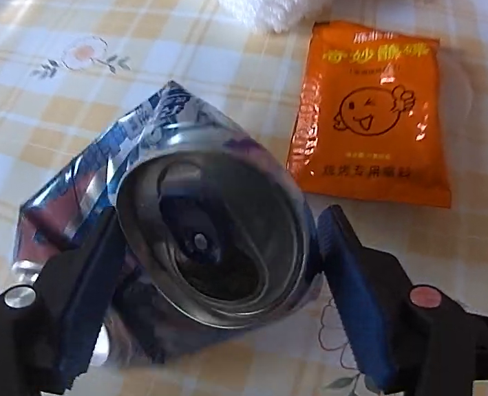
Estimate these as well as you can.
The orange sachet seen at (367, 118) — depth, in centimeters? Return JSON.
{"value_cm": 19.7}
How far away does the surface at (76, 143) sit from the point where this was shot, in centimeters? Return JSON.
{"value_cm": 21.7}
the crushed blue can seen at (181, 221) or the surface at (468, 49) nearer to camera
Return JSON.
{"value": "crushed blue can seen at (181, 221)"}
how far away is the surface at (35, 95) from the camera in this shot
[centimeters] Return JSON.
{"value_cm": 23.4}
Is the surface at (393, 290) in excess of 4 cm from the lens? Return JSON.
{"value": true}
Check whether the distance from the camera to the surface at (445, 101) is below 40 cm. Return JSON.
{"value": true}
